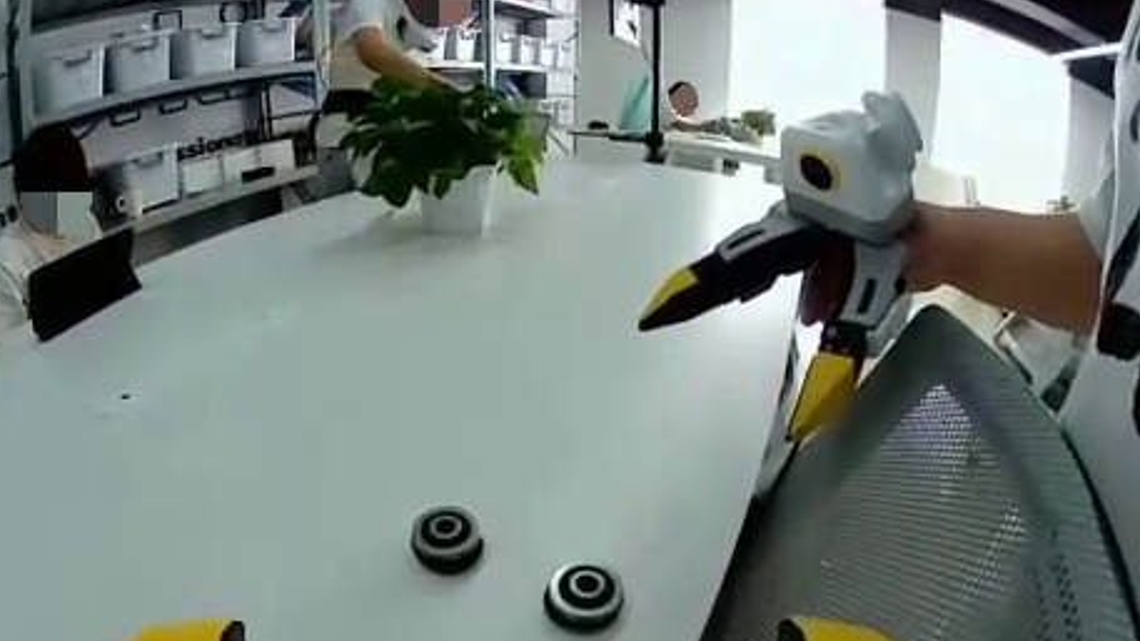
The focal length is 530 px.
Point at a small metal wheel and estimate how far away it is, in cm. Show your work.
Location: (445, 539)
Edges: (412, 539), (482, 539)
Apparent span = 482 - 412 = 70 px
Actual span ≈ 4.2 cm
Distance = focal length * actual span / apparent span = 530 * 4.2 / 70 = 31.8 cm
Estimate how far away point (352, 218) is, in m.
1.097
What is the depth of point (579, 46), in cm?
452.3
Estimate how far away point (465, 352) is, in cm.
54.7
